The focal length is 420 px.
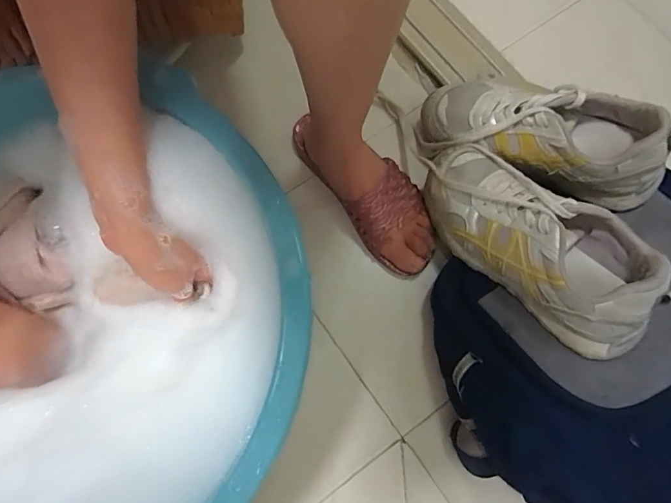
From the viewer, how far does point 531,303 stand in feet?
1.330

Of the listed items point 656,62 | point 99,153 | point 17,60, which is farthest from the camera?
point 656,62

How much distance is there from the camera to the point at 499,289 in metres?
0.440

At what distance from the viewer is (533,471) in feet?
1.182

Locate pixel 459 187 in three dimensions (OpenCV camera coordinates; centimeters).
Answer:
(12.8, -6.5, 43.8)

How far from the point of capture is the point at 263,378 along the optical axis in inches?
11.37

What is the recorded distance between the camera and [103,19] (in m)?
0.260

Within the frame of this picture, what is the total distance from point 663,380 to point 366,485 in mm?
293

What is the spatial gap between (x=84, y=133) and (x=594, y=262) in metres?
0.445

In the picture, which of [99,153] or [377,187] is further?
[377,187]

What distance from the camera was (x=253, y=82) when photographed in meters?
0.586

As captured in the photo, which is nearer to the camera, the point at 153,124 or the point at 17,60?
the point at 153,124

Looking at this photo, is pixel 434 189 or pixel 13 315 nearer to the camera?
pixel 13 315

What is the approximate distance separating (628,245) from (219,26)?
48.9cm

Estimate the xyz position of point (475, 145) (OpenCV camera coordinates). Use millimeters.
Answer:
(153, -115, 464)

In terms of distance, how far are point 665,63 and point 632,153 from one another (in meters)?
0.302

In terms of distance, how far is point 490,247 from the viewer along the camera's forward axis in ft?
1.356

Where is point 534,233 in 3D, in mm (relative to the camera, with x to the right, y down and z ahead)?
(178, -16, 382)

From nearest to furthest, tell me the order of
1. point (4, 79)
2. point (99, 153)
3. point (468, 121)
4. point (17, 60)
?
point (99, 153)
point (4, 79)
point (17, 60)
point (468, 121)

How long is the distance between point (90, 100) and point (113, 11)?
0.057 m

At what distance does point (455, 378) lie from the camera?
0.402 metres

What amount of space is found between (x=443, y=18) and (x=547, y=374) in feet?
1.500

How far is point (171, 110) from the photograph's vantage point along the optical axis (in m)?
0.316
